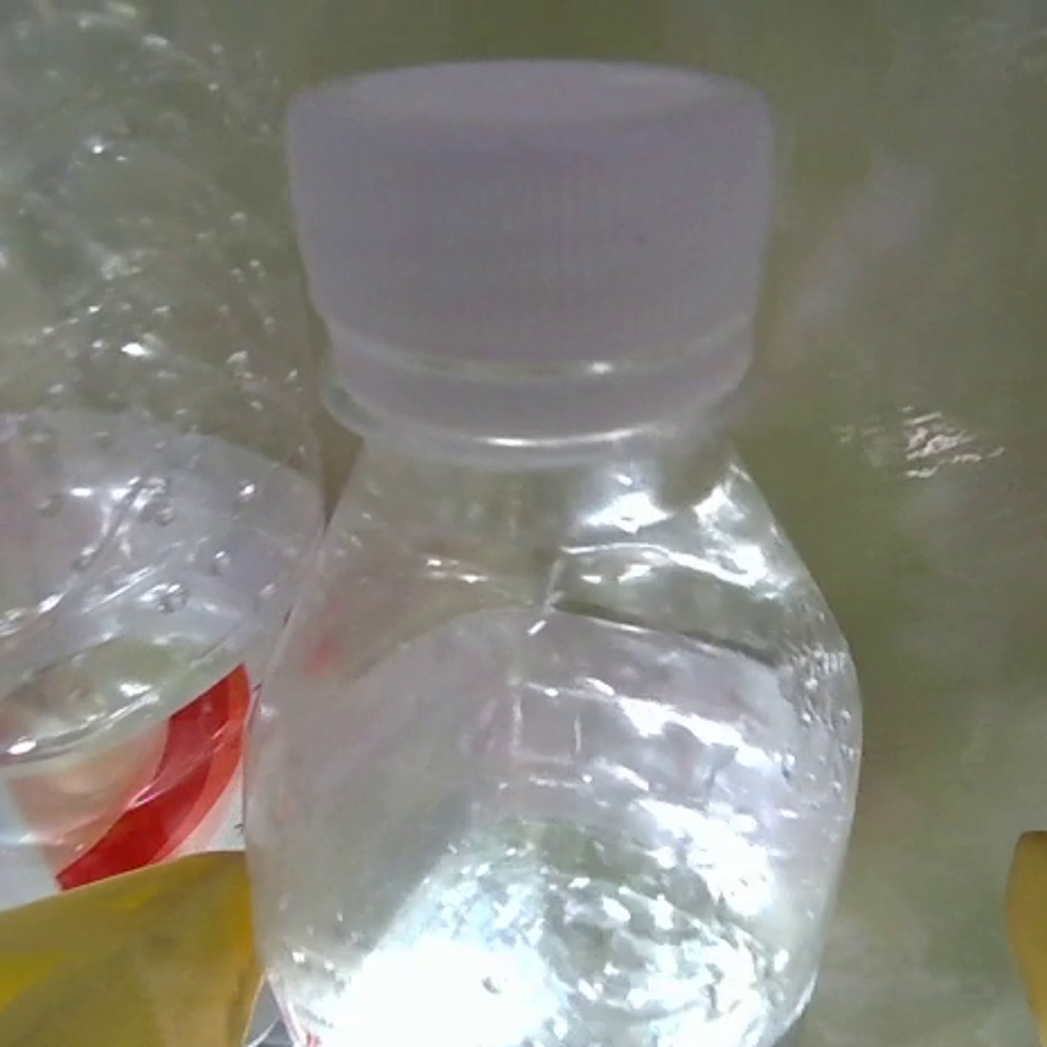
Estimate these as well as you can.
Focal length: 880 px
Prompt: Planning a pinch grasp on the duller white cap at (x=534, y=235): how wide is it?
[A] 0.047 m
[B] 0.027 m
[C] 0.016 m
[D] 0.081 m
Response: [A]

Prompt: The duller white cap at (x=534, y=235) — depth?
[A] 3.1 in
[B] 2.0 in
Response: [A]

